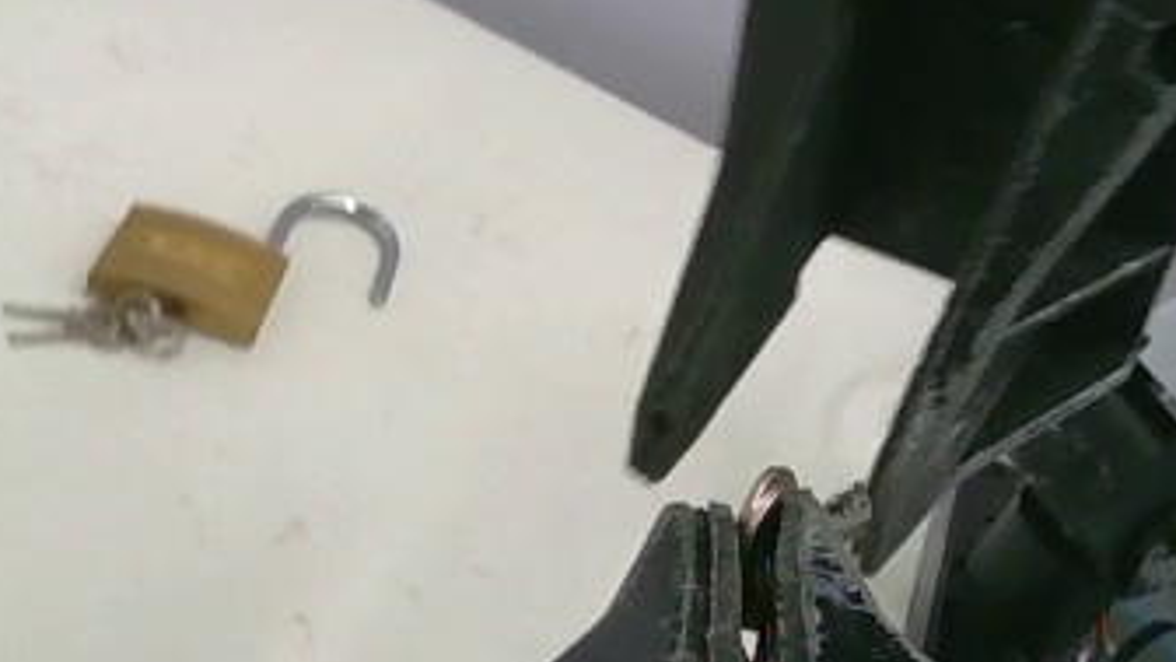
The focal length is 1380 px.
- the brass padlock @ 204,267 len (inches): 2.6
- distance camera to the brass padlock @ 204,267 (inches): 21.8
